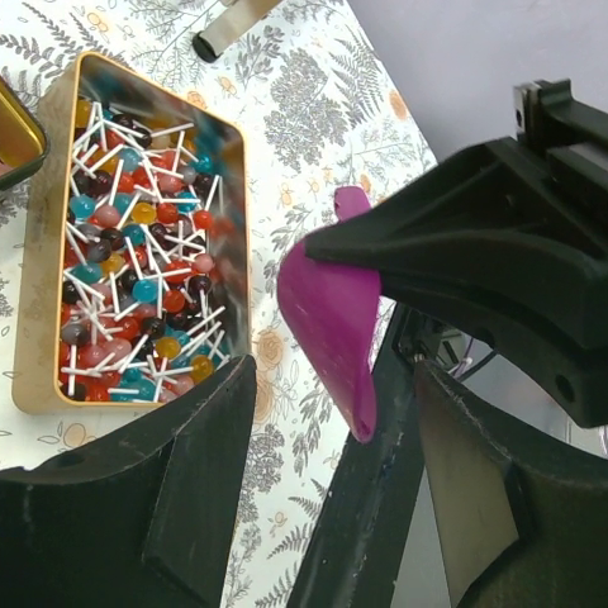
the magenta scoop forward distance from tips along the gripper's pointing direction ... 0.037 meters.
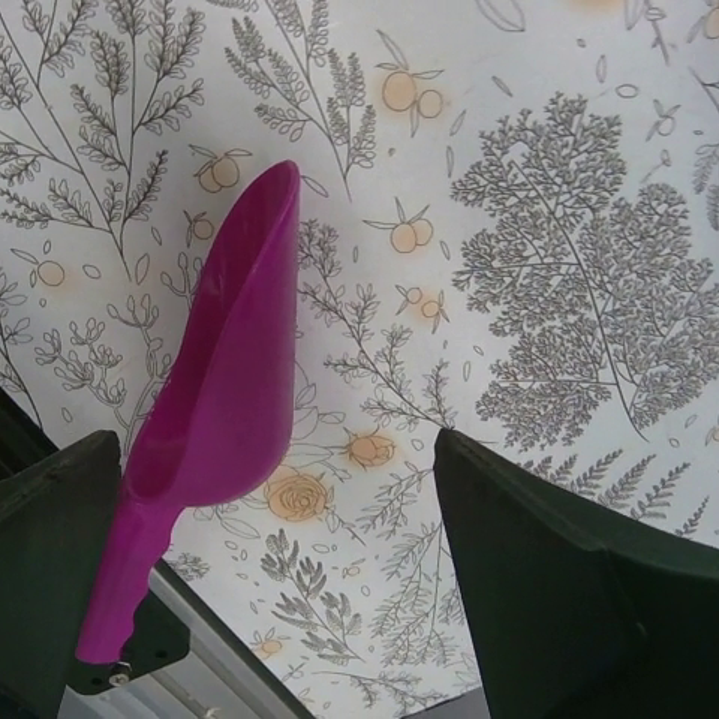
the scoop forward distance from tips along the gripper's pointing direction ... 0.012 meters.
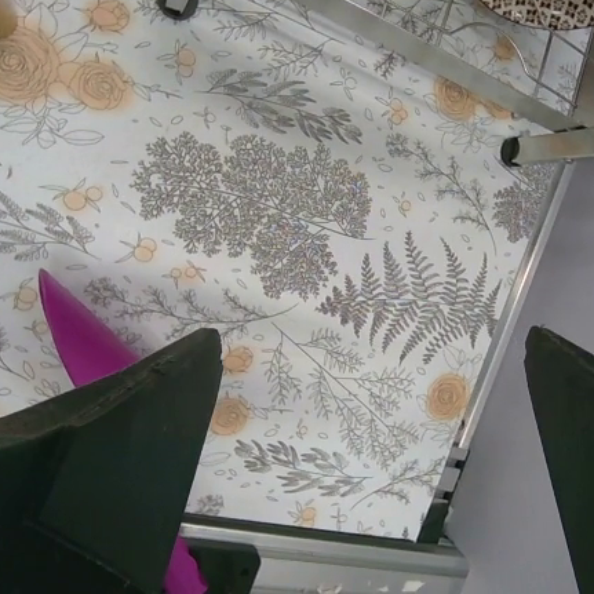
the magenta scoop forward distance from tips along the gripper's pointing direction ... 0.064 meters.
